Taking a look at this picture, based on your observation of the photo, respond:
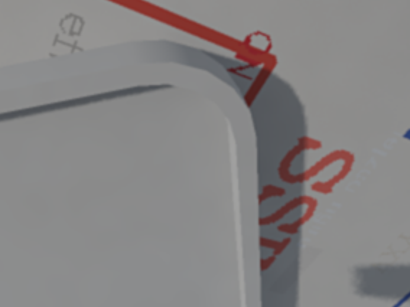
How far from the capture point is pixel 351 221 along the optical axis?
16.2 centimetres

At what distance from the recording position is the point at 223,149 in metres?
0.130

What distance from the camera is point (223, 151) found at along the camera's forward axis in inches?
5.15

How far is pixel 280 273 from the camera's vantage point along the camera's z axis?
0.172m

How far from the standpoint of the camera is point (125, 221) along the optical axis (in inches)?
5.46

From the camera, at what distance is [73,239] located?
0.139 meters
